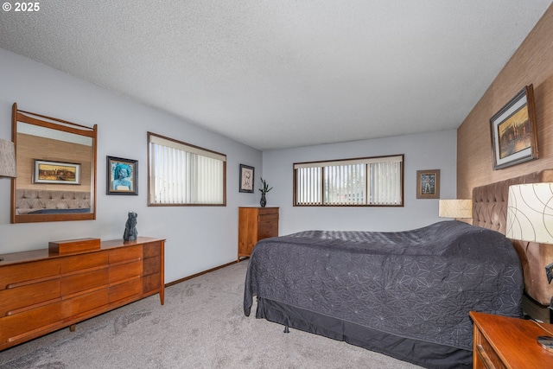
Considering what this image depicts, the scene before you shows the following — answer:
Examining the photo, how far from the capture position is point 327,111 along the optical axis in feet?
12.1

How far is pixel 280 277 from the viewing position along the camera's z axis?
7.99 ft

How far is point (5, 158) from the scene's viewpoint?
1736 millimetres

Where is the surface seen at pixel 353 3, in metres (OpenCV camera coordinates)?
(0.50, -1.17, 1.64)

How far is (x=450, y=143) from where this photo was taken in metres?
4.54

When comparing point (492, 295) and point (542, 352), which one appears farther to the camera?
point (492, 295)

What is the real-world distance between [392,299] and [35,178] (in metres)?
3.33

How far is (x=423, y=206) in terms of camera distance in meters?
4.67

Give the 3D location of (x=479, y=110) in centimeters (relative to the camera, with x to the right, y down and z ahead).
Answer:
(259, -95, 324)

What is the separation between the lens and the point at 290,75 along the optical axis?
2.62 meters

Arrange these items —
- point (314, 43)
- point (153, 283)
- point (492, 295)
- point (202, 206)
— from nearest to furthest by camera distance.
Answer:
point (492, 295), point (314, 43), point (153, 283), point (202, 206)

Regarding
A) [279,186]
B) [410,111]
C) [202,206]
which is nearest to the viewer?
[410,111]

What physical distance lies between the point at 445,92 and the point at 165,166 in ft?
12.6

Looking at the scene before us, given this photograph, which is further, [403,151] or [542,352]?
[403,151]

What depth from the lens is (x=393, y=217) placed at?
4.89 meters

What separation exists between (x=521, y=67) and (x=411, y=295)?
2.05 meters

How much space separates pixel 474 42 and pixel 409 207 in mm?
3275

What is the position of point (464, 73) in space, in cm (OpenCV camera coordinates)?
(188, -112, 254)

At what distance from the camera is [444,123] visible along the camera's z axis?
4160 millimetres

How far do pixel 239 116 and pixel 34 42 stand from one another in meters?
2.30

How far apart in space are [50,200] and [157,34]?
193 cm

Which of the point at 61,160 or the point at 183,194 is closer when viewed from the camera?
the point at 61,160

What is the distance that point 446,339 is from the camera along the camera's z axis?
1.74m
